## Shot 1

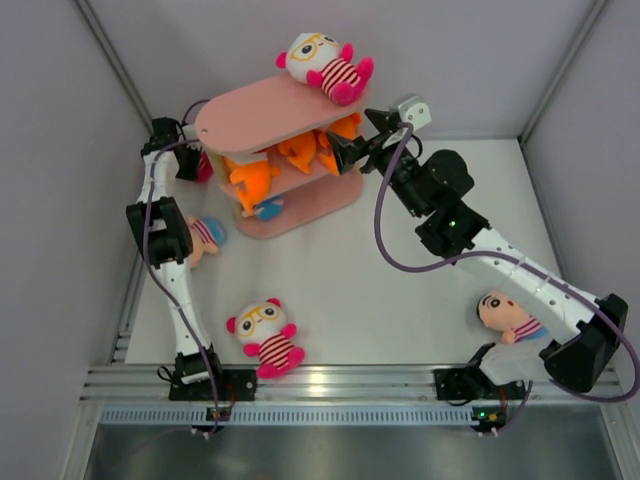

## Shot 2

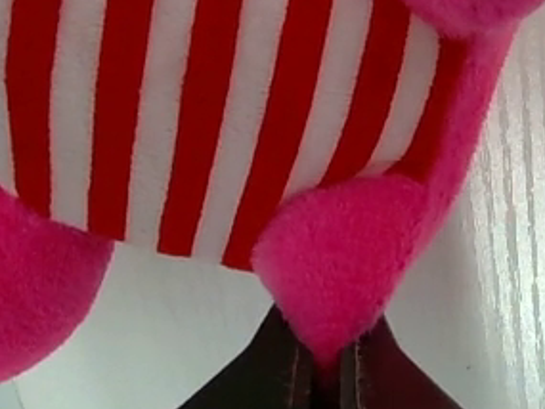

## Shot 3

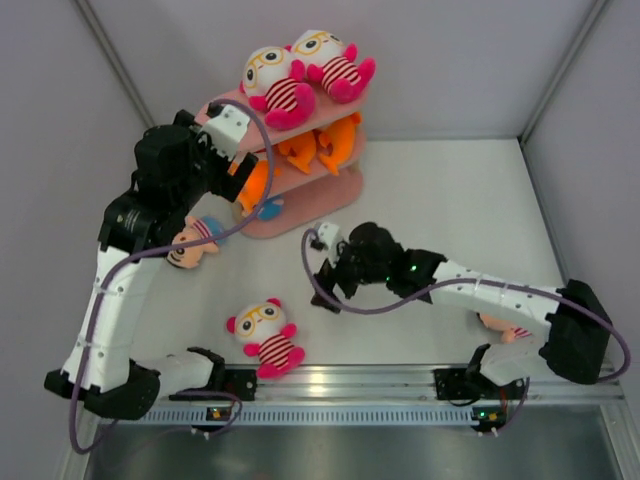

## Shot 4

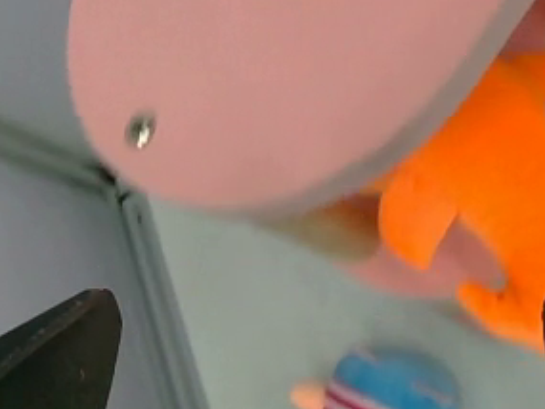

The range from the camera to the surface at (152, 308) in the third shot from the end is 0.188 m.
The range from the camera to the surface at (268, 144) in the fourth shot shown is 0.232 m.
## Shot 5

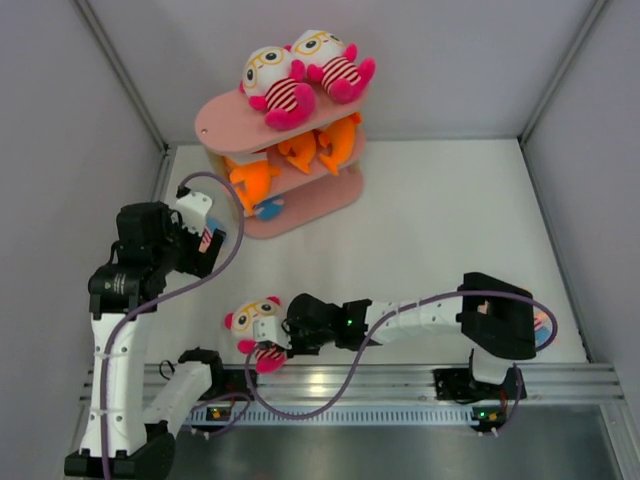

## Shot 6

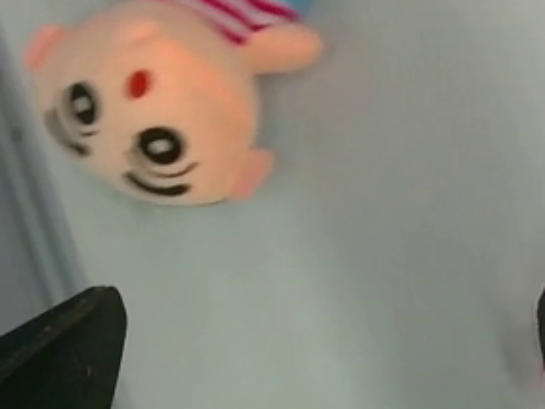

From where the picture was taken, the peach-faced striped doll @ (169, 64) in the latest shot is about 0.355 m away.
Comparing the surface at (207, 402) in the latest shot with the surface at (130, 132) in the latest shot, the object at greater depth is the surface at (207, 402) in the latest shot.
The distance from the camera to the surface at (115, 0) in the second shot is 0.106 m.
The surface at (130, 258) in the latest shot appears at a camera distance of 0.466 m.
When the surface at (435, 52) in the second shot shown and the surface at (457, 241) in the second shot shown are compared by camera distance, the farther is the surface at (457, 241) in the second shot shown.
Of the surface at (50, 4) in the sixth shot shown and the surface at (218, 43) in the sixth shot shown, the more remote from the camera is the surface at (50, 4) in the sixth shot shown.
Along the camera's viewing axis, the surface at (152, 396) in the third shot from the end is 0.713 m out.
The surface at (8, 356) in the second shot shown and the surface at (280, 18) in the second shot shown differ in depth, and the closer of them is the surface at (280, 18) in the second shot shown.
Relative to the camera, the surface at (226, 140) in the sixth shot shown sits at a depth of 0.369 m.
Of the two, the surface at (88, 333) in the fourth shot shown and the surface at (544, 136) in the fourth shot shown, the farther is the surface at (544, 136) in the fourth shot shown.
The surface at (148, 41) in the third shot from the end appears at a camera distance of 0.271 m.
